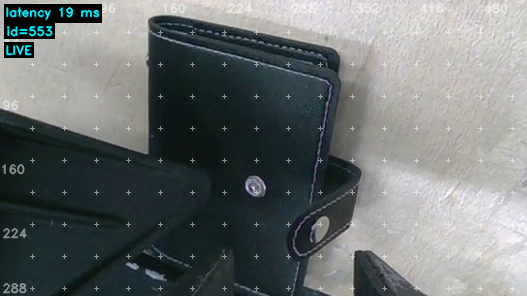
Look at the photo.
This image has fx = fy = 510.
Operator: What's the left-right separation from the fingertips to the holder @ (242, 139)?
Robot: 19 mm to the left
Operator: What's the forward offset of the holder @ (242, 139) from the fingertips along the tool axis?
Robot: 57 mm
